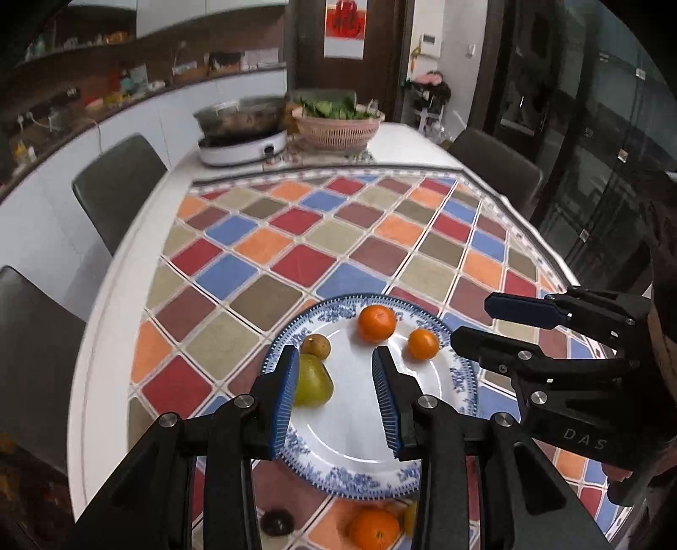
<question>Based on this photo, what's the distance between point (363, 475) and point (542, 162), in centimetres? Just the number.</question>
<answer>169.9</answer>
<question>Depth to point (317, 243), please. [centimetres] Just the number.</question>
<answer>37.7</answer>
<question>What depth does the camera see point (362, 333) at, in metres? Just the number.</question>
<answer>0.259</answer>
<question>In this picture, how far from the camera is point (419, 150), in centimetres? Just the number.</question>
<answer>71.0</answer>
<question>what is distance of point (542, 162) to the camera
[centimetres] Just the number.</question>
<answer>102.0</answer>
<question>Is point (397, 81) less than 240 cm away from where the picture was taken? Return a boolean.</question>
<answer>true</answer>
